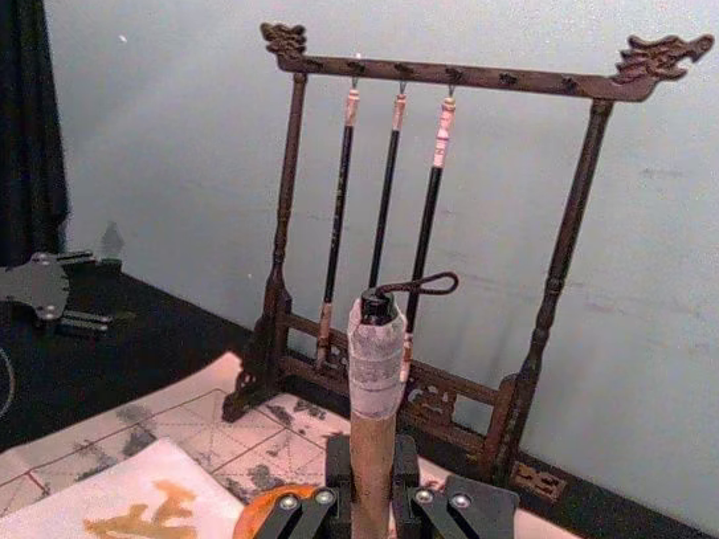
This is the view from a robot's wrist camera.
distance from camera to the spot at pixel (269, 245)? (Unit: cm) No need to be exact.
Close to 69cm.

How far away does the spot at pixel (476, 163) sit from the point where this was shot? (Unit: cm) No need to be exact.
The depth is 51cm.

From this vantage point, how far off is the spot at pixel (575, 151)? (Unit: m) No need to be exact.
Estimated at 0.46m.

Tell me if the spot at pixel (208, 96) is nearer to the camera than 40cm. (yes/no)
No

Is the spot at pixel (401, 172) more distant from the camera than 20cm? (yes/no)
Yes

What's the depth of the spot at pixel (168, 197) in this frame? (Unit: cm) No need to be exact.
Depth: 79cm.

